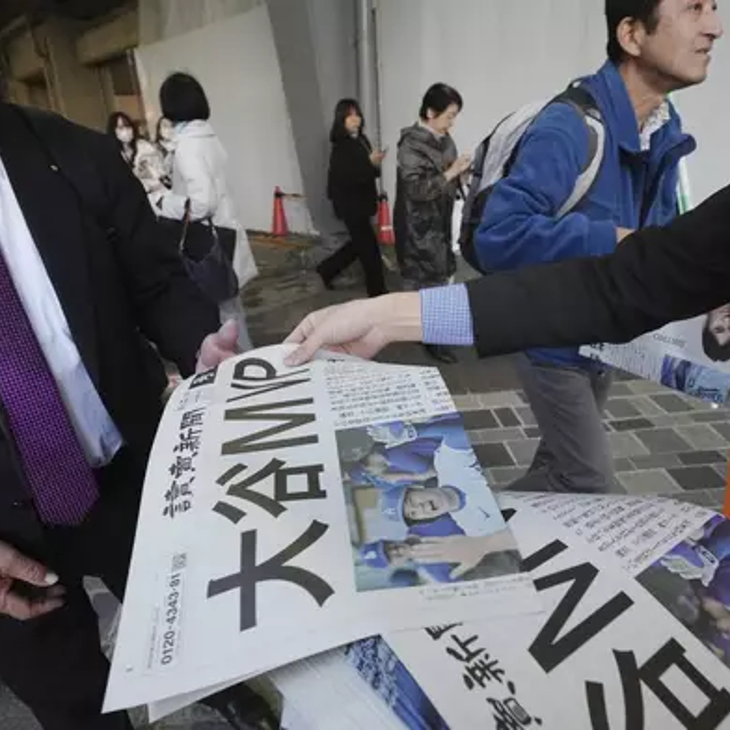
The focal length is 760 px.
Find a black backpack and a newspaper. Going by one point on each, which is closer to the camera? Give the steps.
Black backpack: at (507, 155), depth ≈ 139.6 cm
Newspaper: at (304, 526), depth ≈ 73.0 cm
Compare the depths: 73.0 < 139.6
Closer to the camera: newspaper
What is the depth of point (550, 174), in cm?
131.9
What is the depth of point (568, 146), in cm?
131.4
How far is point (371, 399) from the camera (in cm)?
84.6
